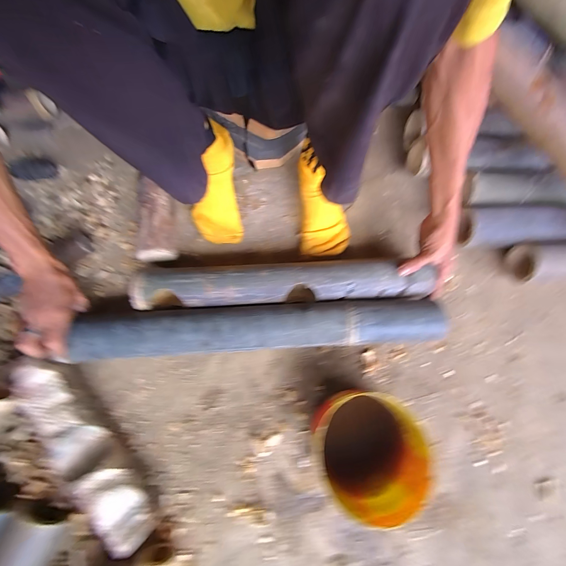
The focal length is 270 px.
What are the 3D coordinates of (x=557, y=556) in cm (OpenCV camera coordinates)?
(39.9, 39.7, 38.8)

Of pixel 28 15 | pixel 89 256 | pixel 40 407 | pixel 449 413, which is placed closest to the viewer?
pixel 28 15

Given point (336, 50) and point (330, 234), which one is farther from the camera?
point (330, 234)

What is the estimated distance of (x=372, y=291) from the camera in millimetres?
445

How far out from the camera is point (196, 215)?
519 millimetres

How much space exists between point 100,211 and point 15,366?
294mm

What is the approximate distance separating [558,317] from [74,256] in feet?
2.951

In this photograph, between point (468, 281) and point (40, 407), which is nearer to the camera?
point (40, 407)

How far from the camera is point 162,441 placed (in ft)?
1.418

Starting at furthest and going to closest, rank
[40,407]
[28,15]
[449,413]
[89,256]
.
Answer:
[89,256], [449,413], [40,407], [28,15]

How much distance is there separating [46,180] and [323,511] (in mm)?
779

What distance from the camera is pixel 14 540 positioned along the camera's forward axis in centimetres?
35.4

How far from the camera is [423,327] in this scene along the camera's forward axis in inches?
16.37

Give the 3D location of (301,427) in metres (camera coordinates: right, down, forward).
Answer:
(0.031, 0.238, 0.441)

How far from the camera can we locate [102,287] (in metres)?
0.489

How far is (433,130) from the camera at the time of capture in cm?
34.3

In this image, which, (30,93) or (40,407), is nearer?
(40,407)

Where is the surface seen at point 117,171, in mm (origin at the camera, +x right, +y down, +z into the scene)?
(-340, -230, 548)

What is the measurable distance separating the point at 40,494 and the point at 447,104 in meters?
0.727

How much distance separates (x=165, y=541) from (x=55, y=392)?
27.0 centimetres

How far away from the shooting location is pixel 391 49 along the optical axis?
15.2 cm

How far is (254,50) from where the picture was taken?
311 millimetres

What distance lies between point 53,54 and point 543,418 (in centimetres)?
73.7
